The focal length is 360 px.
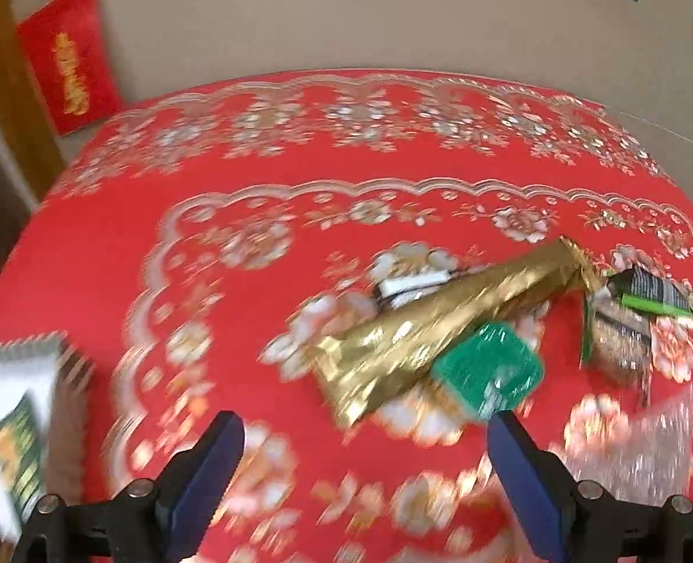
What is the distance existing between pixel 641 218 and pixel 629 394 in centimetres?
21.8

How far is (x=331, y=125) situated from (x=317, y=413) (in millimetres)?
288

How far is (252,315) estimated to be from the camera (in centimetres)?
20.5

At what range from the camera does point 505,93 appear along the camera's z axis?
1.441 feet

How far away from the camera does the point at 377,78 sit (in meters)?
0.444

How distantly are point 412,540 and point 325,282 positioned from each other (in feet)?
0.501

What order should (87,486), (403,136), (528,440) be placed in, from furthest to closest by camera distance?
1. (403,136)
2. (87,486)
3. (528,440)

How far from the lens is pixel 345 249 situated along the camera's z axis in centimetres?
23.7

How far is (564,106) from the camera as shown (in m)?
0.440

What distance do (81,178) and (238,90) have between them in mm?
237

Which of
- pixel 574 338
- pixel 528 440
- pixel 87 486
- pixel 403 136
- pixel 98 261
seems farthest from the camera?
pixel 403 136

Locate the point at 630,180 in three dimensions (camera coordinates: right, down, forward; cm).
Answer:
(33.6, -13.4, 31.9)

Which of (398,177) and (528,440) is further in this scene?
(398,177)

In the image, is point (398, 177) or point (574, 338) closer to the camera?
point (574, 338)

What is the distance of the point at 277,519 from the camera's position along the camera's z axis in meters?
0.135

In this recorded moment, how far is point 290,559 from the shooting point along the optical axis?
12.3 centimetres

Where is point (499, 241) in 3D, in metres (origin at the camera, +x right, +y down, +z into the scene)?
(0.111, -0.031, 0.244)

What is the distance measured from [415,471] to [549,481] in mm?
96

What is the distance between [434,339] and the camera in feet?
0.554

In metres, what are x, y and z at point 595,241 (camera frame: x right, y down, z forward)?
(0.209, -0.040, 0.250)

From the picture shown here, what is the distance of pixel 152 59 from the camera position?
16.33 inches

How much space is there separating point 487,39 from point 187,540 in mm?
633

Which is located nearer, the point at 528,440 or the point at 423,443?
the point at 528,440
